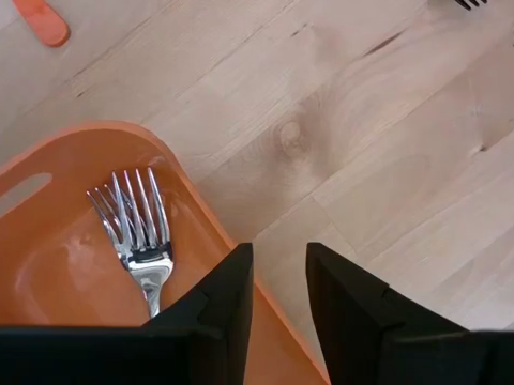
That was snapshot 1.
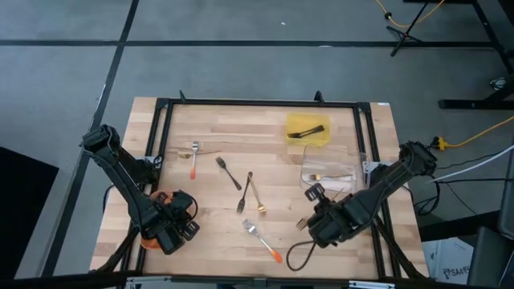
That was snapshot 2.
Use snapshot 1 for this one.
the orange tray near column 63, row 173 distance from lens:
15.3cm
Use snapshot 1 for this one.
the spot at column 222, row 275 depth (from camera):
7.9cm
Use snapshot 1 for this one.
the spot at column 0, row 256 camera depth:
17.6cm
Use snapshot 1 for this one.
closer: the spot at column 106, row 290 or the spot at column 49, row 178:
the spot at column 49, row 178
